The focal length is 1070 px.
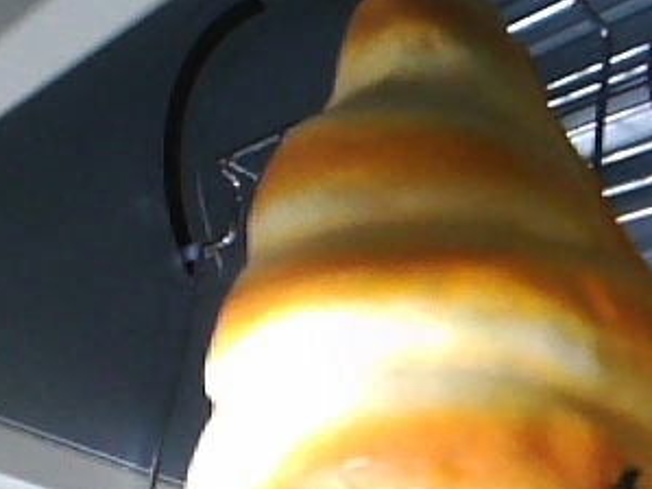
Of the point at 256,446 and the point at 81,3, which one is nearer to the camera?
the point at 81,3

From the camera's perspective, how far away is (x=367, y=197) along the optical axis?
0.378ft

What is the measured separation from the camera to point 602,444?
0.346 ft

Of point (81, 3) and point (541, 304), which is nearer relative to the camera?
point (81, 3)

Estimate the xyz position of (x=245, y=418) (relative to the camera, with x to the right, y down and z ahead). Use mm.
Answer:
(-8, 18, 112)

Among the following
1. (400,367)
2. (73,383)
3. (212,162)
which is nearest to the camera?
(400,367)

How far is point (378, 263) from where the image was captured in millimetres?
109

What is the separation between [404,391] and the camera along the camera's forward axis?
104 millimetres

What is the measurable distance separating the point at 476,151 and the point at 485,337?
0.078 feet

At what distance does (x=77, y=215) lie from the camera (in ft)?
0.924

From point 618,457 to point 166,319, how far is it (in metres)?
0.198

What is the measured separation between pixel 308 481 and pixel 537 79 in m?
0.065

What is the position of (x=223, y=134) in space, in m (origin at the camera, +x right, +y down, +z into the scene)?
(-0.029, -0.032, 0.318)

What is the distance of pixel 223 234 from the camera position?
0.305 metres

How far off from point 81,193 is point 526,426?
0.203 m

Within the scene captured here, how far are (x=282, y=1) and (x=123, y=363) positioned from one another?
0.125 m

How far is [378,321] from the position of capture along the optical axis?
10.6 centimetres

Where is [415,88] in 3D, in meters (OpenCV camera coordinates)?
(0.011, -0.019, 0.129)

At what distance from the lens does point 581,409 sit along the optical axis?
10.5 cm

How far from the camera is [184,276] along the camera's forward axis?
29.9 centimetres

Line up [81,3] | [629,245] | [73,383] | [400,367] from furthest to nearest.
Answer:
1. [73,383]
2. [629,245]
3. [400,367]
4. [81,3]

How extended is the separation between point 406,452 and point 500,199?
3.0 cm
